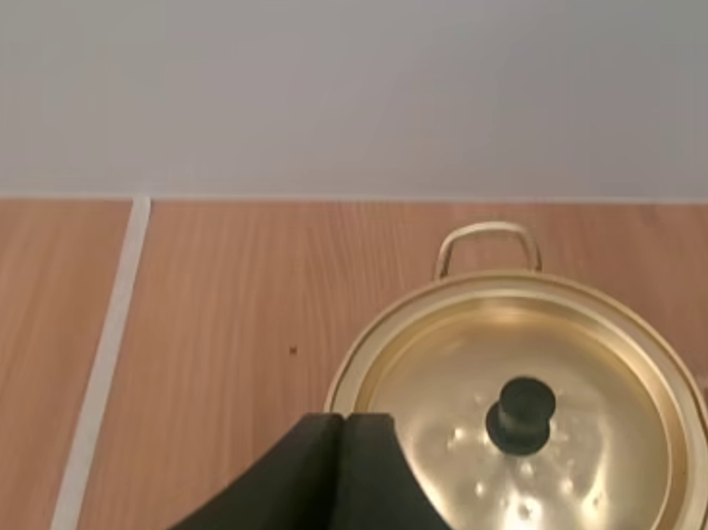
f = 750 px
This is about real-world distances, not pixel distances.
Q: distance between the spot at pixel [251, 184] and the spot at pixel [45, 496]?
8.6 inches
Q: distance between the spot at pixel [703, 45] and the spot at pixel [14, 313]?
16.6 inches
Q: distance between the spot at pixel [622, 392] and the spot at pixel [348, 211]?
9.0 inches
